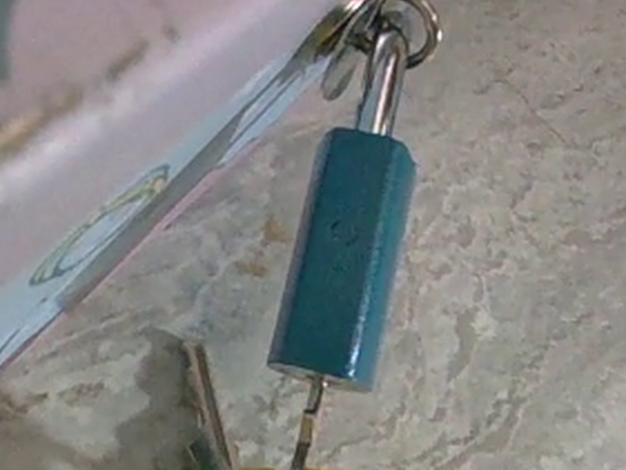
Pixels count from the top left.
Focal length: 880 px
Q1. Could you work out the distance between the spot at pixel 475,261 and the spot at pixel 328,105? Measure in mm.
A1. 36 mm

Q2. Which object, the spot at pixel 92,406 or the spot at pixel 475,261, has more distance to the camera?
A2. the spot at pixel 475,261

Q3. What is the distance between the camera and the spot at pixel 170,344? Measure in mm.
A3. 112 mm

